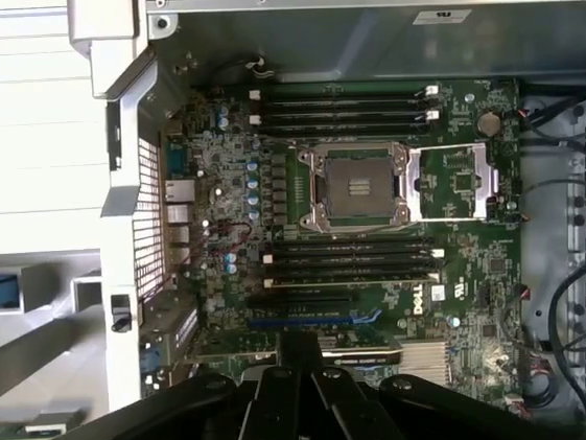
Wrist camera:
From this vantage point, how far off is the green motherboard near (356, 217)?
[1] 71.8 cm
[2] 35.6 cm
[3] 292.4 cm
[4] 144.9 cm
2
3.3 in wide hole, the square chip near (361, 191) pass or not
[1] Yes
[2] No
1
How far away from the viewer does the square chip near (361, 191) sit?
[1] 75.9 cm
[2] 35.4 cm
2
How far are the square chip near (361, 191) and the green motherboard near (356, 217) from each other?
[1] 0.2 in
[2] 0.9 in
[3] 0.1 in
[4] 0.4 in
2
